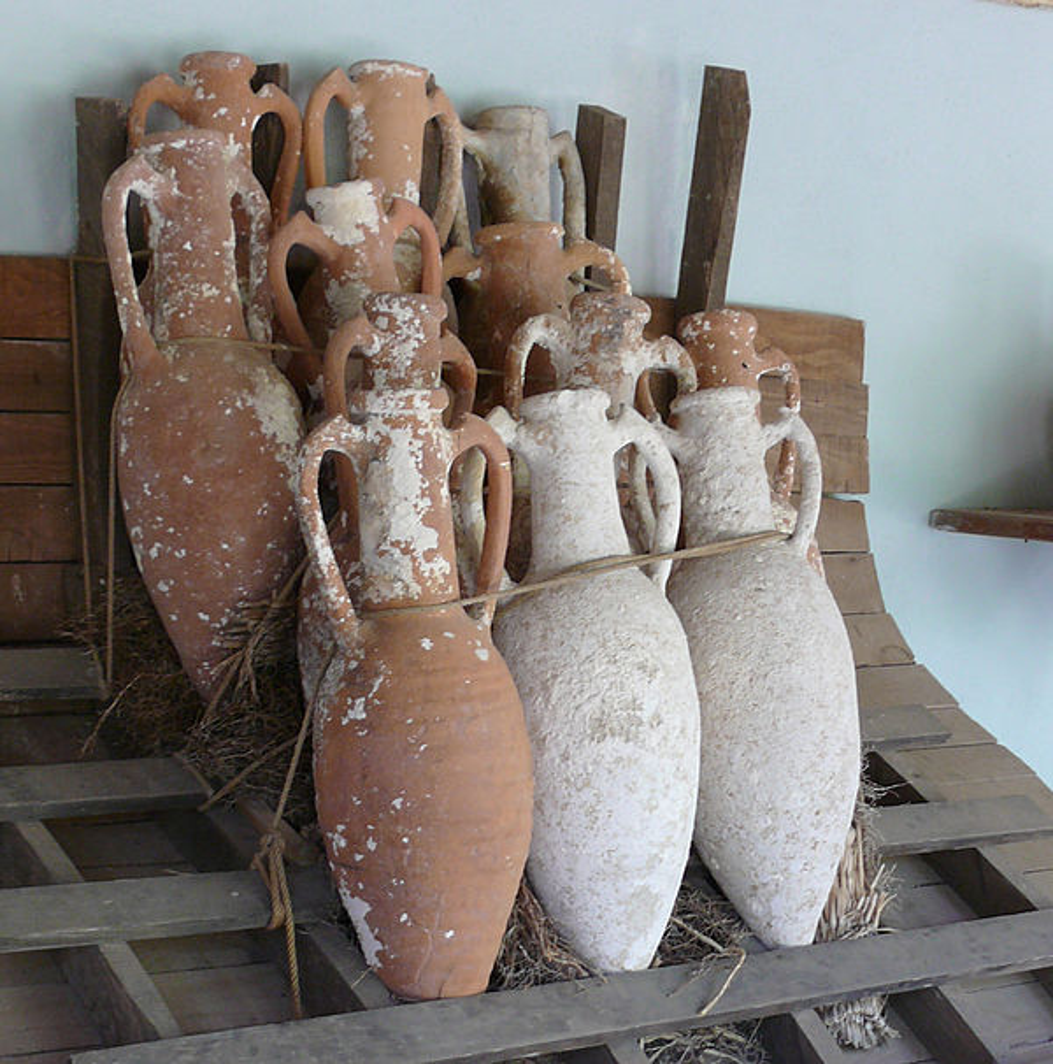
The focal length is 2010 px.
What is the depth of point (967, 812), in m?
3.812
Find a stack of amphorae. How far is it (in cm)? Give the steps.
Position in the image: (406, 545)
Edge pixels: (188, 60), (764, 938)
Apparent size = √((764 - 188)² + (938 - 60)²) = 1050 px
Real size ≈ 173.8 cm
Distance from the camera = focal length × real size / apparent size = 2010 × 173.8 / 1050 = 332.7 cm
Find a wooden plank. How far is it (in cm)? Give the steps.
Position in the image: (99, 318)
Edge pixels: (95, 100), (99, 571)
Apparent size = √((99 - 95)² + (571 - 100)²) = 471 px
Real size ≈ 85.4 cm
Distance from the camera = focal length × real size / apparent size = 2010 × 85.4 / 471 = 364.4 cm
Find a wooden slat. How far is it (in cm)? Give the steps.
Position in the image: (713, 192)
Edge pixels: (699, 309), (729, 71)
Apparent size = √((729 - 699)² + (309 - 71)²) = 240 px
Real size ≈ 48.5 cm
Distance from the camera = focal length × real size / apparent size = 2010 × 48.5 / 240 = 406.2 cm
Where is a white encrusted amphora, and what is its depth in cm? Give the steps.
Position in the image: (602, 689)
Edge pixels: (576, 394), (623, 968)
Apparent size = √((623 - 576)² + (968 - 394)²) = 576 px
Real size ≈ 91.5 cm
Distance from the camera = focal length × real size / apparent size = 2010 × 91.5 / 576 = 319.3 cm
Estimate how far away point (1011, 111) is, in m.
4.561
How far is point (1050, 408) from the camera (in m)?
4.733
